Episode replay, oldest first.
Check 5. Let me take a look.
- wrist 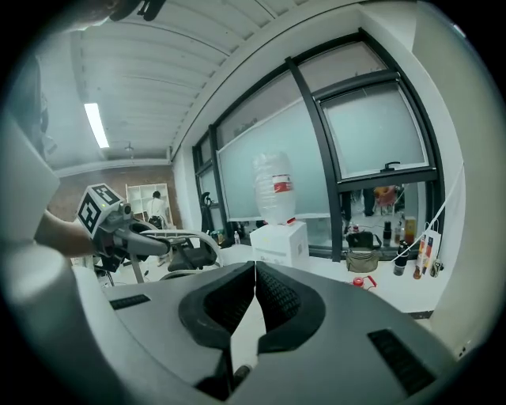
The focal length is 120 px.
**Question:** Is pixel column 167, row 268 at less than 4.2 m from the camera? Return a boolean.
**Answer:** True

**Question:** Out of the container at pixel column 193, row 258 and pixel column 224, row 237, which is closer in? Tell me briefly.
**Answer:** the container at pixel column 193, row 258

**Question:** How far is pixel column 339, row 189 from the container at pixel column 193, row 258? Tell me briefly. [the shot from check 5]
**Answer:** About 1.67 m apart.

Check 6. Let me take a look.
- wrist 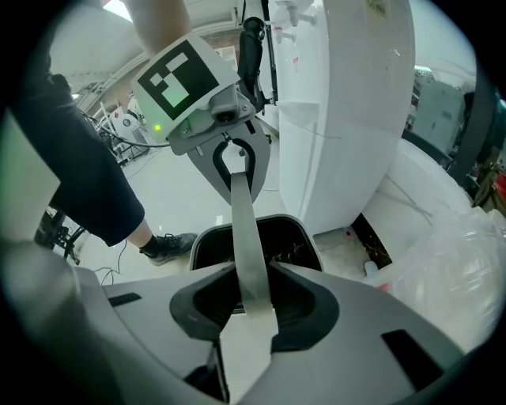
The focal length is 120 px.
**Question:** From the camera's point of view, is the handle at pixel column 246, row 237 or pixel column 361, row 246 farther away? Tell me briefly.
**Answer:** Pixel column 361, row 246 is deeper.

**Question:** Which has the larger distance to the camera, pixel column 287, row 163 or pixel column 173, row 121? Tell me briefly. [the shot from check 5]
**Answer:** Pixel column 173, row 121 is the farther one.

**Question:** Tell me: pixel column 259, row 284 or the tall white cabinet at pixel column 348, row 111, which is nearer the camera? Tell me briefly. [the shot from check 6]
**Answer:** It's pixel column 259, row 284.

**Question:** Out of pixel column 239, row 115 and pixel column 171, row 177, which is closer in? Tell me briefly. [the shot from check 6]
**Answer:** It looks like pixel column 239, row 115 is nearer.

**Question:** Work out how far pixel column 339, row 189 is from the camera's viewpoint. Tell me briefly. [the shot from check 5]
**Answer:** 0.88 m.

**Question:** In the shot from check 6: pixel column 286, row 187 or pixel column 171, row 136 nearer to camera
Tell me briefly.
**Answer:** Pixel column 171, row 136.

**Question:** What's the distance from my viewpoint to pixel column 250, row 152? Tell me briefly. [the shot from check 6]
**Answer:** It's about 0.14 m away.

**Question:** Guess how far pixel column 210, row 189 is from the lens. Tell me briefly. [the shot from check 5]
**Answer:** 2.43 m, roughly.

